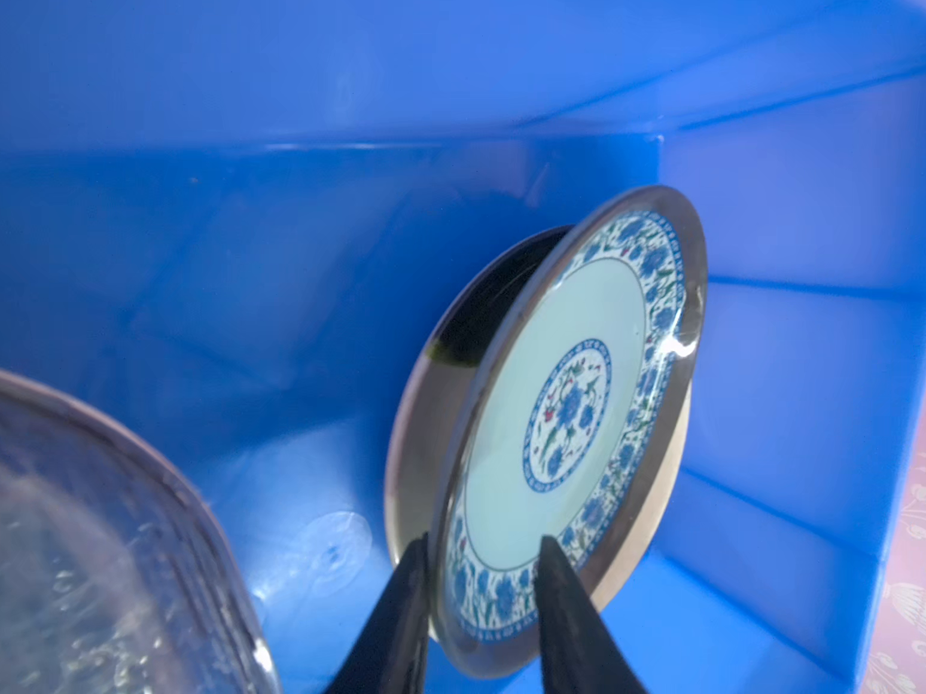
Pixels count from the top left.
lateral delta fingertips to the blue bin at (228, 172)
[A] 0.057 meters to the left
[B] 0.057 meters to the right
Answer: A
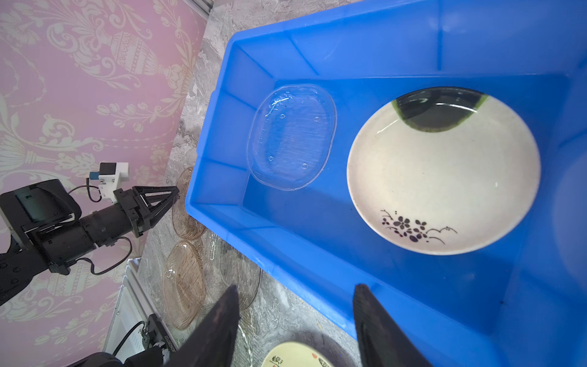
lateral delta fingertips to the cream plate at (443, 167)
[A] 0.145 meters to the right
[B] 0.145 meters to the left
Answer: A
